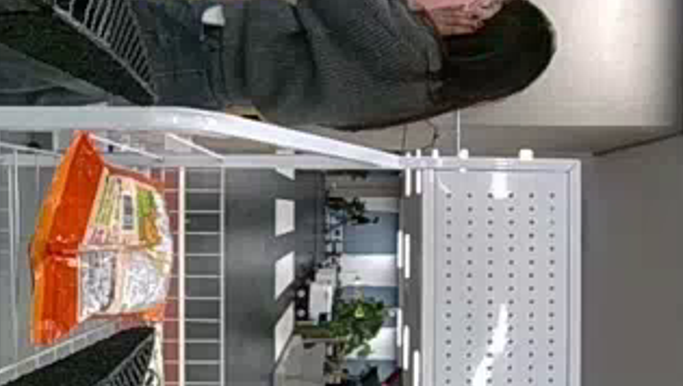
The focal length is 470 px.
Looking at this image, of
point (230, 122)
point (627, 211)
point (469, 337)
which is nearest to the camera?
point (230, 122)

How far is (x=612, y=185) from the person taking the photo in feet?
9.121

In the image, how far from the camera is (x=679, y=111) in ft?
7.224

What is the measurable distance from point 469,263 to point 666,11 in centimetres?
234.0

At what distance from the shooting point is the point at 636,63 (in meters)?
2.206

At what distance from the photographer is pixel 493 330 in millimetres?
567

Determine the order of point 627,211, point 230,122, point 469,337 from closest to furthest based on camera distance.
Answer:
point 230,122
point 469,337
point 627,211

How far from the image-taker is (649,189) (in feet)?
8.093

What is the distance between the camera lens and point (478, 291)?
1.859 ft

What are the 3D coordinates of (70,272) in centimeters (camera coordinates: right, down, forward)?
(-20.7, 6.1, 35.4)

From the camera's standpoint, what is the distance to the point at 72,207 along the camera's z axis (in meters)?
0.361

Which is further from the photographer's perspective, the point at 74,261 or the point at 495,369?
the point at 495,369

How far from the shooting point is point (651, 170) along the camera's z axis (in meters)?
2.457

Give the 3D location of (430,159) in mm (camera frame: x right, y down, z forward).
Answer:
(108, -40, 576)

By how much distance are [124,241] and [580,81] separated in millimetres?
2276

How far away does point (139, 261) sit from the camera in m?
0.436

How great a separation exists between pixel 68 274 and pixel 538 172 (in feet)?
1.674

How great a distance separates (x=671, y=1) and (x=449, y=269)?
2.394m

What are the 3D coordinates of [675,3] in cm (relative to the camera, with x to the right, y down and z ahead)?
(156.2, -88.6, 222.8)

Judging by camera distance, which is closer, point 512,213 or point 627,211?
point 512,213

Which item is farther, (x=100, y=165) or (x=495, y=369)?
(x=495, y=369)

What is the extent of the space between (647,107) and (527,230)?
2069 millimetres

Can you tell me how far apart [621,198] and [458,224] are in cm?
257.8
